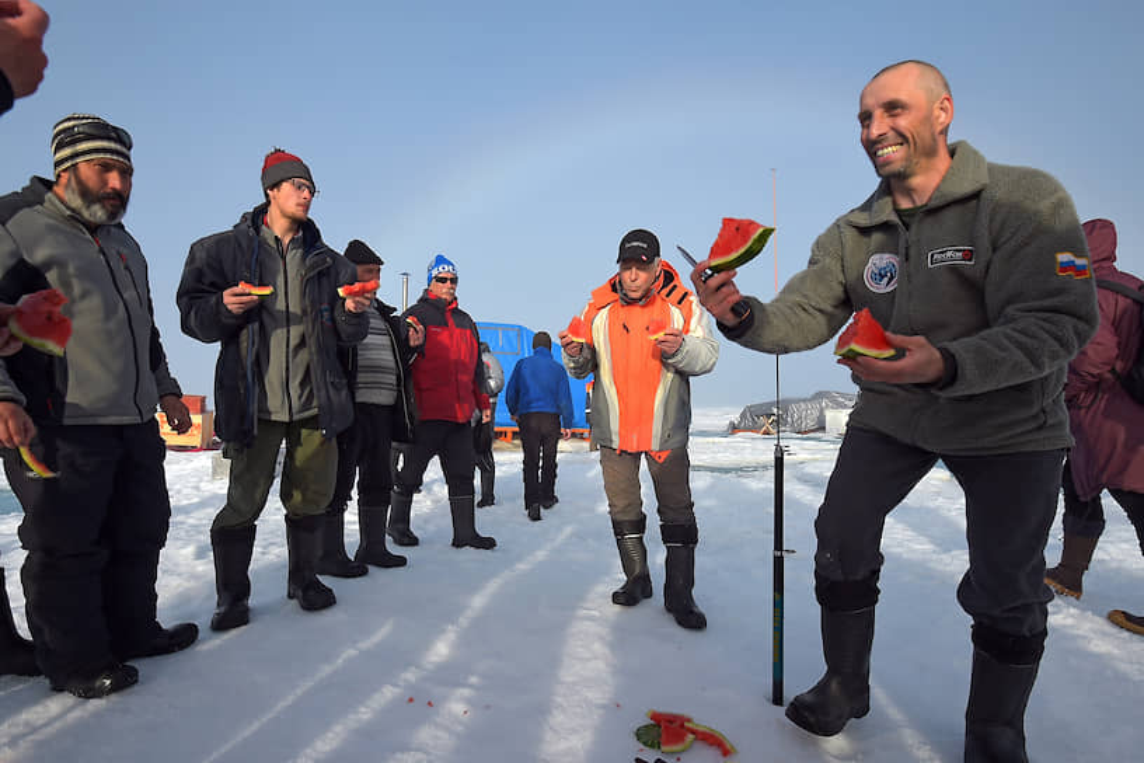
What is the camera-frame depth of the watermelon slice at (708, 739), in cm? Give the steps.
Edges: (685, 723), (736, 752)
Physical size across the view ≈ 20.3 cm
Size in the image = √((736 - 685)² + (752 - 723)²) = 59 px
Focal length ≈ 630 px
Depth = focal length · physical size / size in the image = 630 · 20.3 / 59 = 216.8 cm
